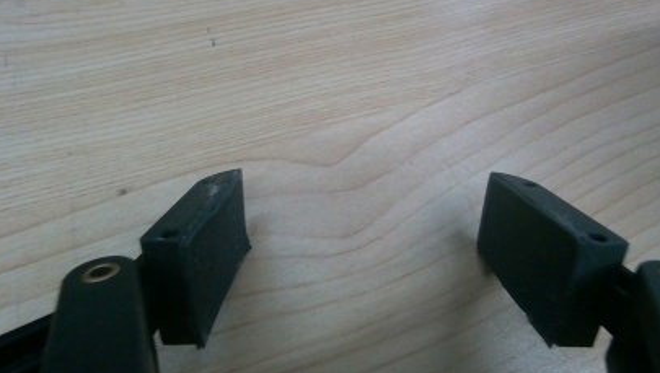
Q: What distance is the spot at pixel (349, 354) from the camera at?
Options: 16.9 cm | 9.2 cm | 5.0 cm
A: 9.2 cm
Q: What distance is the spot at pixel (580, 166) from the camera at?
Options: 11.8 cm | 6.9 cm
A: 11.8 cm
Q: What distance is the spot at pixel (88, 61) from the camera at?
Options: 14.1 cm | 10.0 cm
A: 14.1 cm
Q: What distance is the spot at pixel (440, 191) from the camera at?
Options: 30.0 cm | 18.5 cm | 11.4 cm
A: 11.4 cm
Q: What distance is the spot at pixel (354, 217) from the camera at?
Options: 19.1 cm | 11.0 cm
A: 11.0 cm
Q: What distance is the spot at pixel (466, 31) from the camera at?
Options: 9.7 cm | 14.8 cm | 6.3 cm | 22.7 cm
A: 14.8 cm
